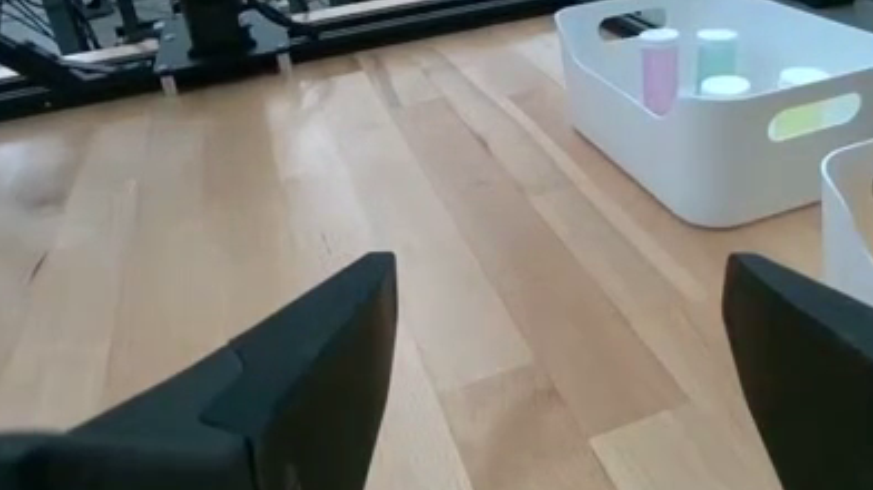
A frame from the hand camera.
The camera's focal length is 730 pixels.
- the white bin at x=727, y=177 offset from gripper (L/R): 11.1 centimeters to the right.
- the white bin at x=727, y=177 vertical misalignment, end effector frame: 8.0 centimeters down.
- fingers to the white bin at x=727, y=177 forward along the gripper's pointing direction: 25.8 centimeters.
